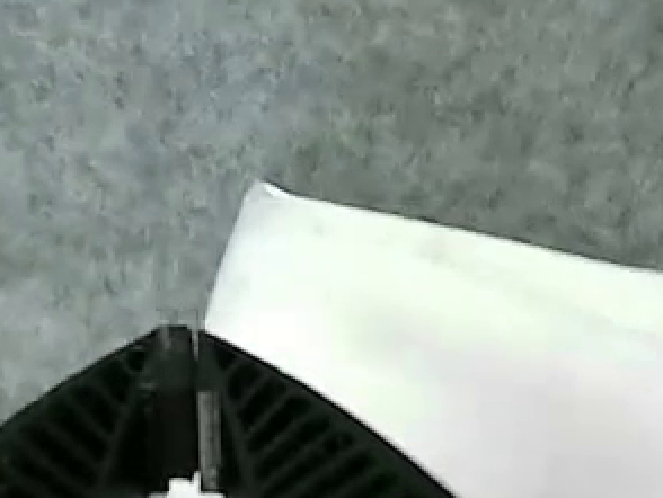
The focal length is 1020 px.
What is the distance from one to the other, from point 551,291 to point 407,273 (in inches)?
1.09

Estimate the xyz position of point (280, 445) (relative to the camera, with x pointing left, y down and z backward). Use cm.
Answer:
(0.5, 2.0, -10.6)

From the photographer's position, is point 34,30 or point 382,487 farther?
point 34,30

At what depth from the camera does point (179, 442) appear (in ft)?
0.383

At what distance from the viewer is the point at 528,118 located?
7.57 inches

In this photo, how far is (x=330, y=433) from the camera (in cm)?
10.8

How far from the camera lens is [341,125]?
186 millimetres

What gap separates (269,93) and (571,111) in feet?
0.185

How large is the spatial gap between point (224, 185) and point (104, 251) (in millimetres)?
25

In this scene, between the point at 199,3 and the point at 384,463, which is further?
the point at 199,3

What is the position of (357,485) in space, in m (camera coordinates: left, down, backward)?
(-0.002, 0.022, -0.100)

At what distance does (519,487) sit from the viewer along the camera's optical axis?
19.1 cm

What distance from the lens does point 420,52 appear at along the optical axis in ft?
0.611

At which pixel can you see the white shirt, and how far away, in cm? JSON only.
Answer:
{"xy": [551, 429], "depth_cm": 19.4}

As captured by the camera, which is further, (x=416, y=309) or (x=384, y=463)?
(x=416, y=309)

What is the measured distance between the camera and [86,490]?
99mm

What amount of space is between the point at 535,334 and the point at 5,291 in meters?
0.097

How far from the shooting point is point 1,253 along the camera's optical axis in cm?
17.8
